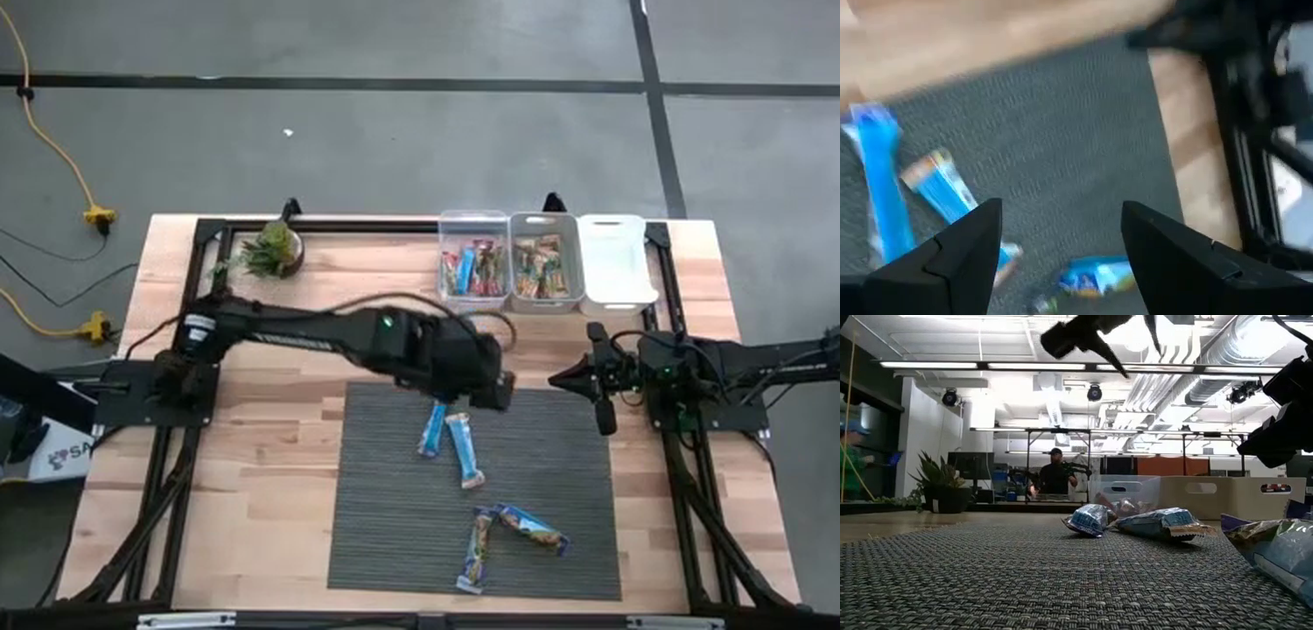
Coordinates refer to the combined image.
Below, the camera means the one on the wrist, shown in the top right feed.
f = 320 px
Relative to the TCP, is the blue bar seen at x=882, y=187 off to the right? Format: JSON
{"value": false}

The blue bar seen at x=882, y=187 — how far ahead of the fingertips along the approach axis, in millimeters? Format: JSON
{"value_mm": 124}

